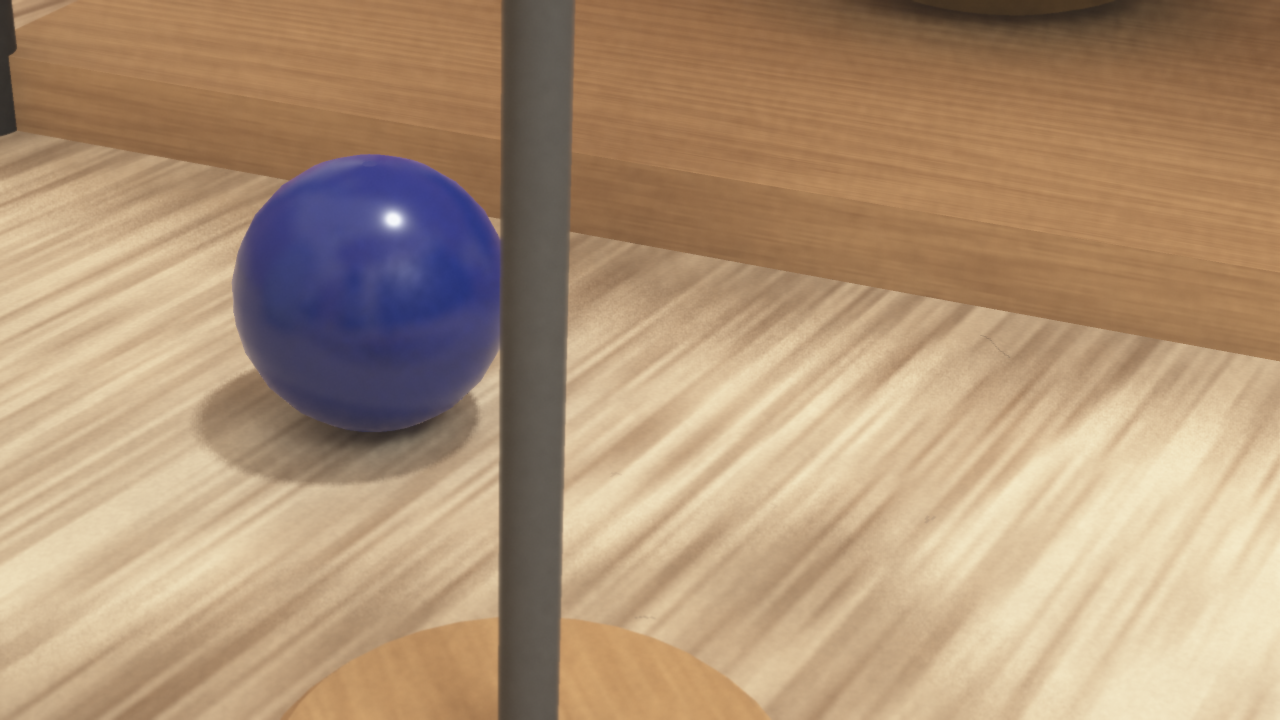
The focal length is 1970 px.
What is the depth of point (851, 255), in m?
0.338
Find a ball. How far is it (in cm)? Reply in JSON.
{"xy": [369, 292], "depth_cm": 26.4}
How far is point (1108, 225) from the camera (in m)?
0.328
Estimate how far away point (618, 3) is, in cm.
42.6
